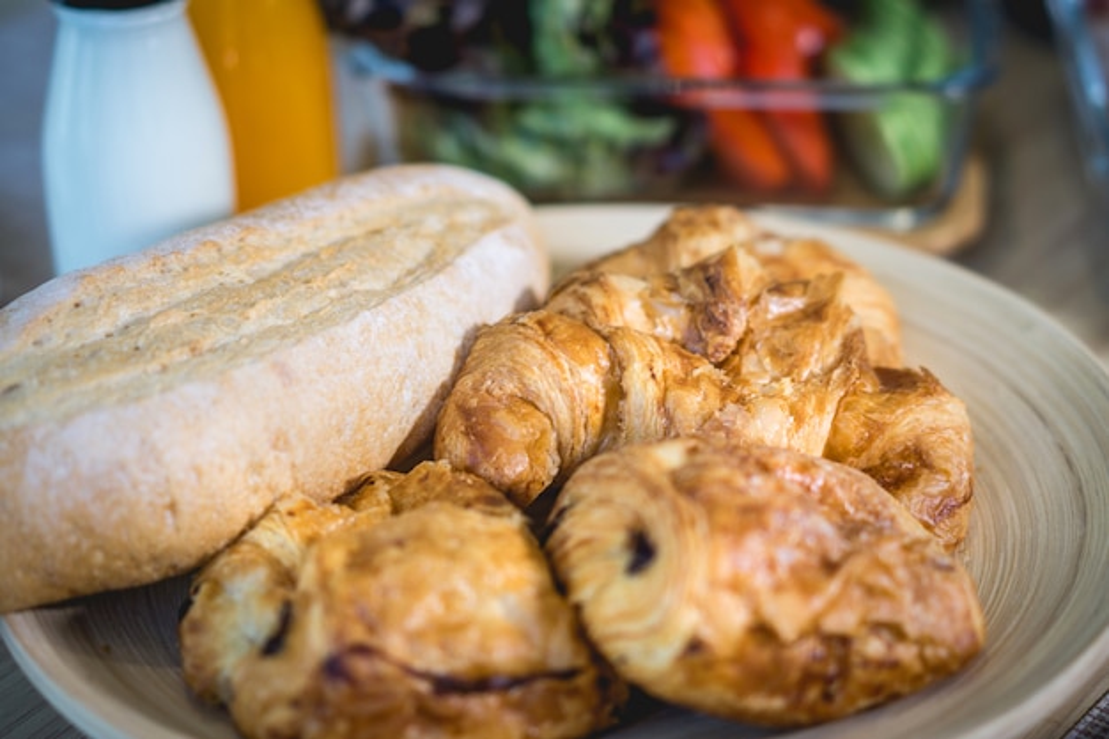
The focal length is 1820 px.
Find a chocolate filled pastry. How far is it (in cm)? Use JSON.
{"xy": [759, 580], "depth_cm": 40.1}
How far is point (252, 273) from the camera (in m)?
0.52
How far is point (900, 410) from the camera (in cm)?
49.5
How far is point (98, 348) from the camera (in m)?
0.47
